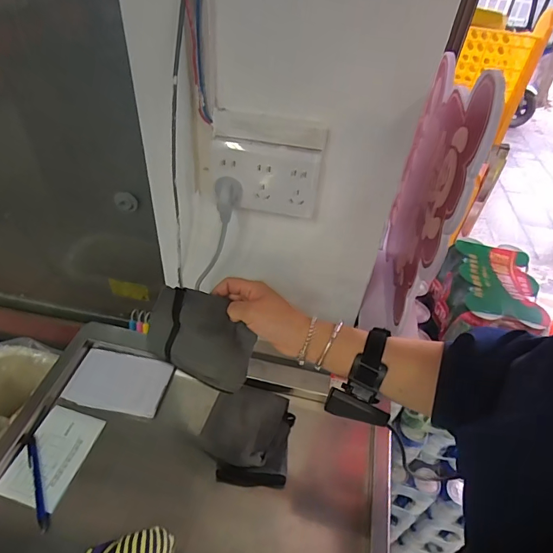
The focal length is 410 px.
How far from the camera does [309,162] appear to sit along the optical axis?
493 mm

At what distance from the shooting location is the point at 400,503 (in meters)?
0.882

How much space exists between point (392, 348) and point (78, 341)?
20.77 inches

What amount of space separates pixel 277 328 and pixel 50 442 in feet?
1.302

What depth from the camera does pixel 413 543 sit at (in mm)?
1033

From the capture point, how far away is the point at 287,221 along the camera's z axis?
0.575 m

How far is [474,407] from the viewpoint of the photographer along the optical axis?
0.367 m

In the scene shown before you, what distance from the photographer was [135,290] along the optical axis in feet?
4.136

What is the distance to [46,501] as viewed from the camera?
0.542 metres

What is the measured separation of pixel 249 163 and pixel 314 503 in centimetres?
60.9

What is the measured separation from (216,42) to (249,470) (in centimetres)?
54.2

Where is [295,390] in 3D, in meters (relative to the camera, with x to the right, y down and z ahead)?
(0.032, 0.188, 0.678)

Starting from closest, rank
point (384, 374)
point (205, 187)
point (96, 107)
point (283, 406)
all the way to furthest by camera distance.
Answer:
point (384, 374)
point (205, 187)
point (283, 406)
point (96, 107)

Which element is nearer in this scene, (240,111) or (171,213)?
(240,111)

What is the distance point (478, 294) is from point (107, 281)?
39.79 inches

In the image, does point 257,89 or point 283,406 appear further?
point 283,406

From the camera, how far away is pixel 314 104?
0.453 metres

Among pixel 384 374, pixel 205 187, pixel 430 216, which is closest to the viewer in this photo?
pixel 384 374

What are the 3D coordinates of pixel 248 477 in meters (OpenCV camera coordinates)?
(-0.040, 0.284, 0.581)

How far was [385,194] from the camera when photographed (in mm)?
592

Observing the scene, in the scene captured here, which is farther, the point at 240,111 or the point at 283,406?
the point at 283,406

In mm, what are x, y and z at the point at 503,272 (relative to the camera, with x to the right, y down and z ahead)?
(358, -6, 648)

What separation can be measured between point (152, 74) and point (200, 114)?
69mm
